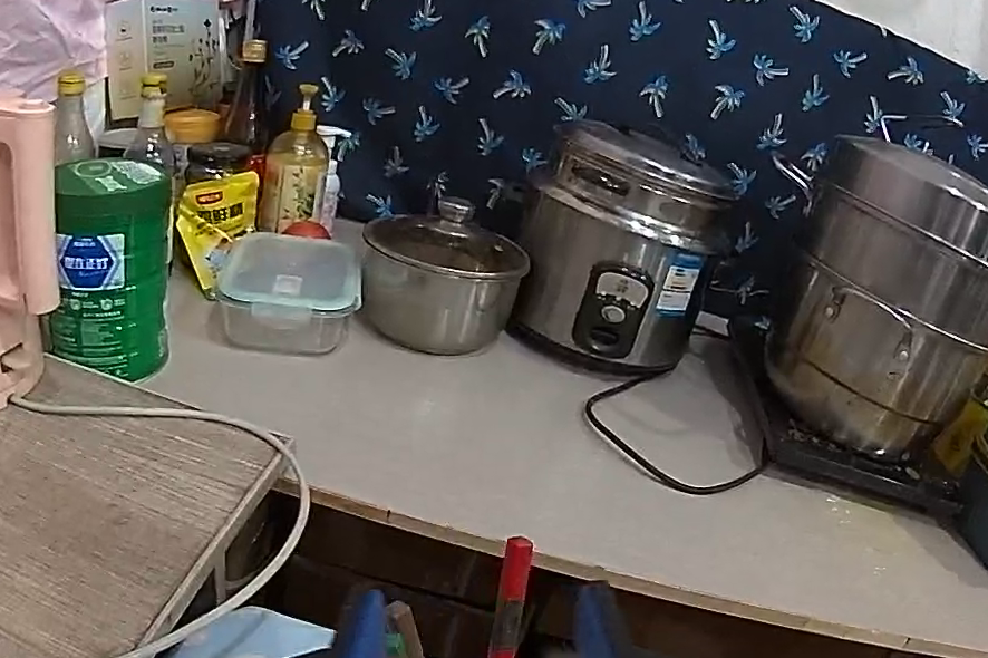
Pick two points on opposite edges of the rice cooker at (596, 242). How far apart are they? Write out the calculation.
Actual size ≈ 22.0 cm
Edges: (527, 213), (704, 287)
Size in pixels = √((704 − 527)² + (287 − 213)²) = 192 px
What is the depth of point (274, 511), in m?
0.553
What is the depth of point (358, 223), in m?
1.075
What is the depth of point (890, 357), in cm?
61.3
